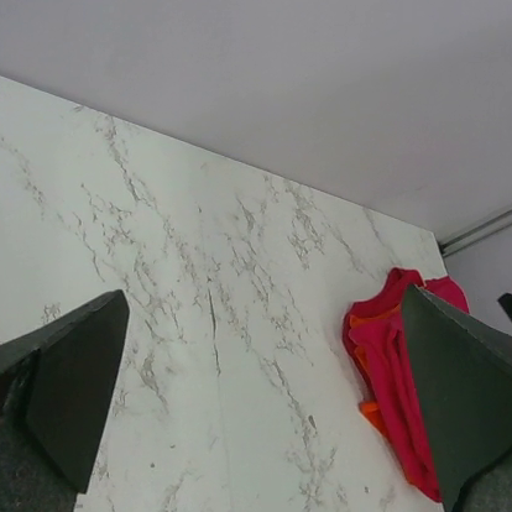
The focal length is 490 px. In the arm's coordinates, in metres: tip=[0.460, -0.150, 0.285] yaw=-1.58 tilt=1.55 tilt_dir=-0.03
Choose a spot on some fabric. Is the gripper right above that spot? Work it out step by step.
Fabric: at (375, 344)
Where the gripper would land: (10, 468)
Error right in the image ≈ 0.327 m
Error up in the image ≈ 0.168 m
Image right, in the arm's axes = (cos(yaw), sin(yaw)) = (cos(-1.58), sin(-1.58)) = (-0.009, -1.000)
Image up, in the arm's axes = (-sin(yaw), cos(yaw)) = (1.000, -0.009)
Move = error right × image right + error up × image up = 0.327 × (-0.009, -1.000) + 0.168 × (1.000, -0.009) = (0.165, -0.329) m
Target = tip + move = (0.460, -0.150) + (0.165, -0.329) = (0.625, -0.479) m
Distance to move = √(0.165² + (-0.329)²) = 0.368 m
Lined up (within 0.02 m)? 0.368 ≥ 0.02, so no
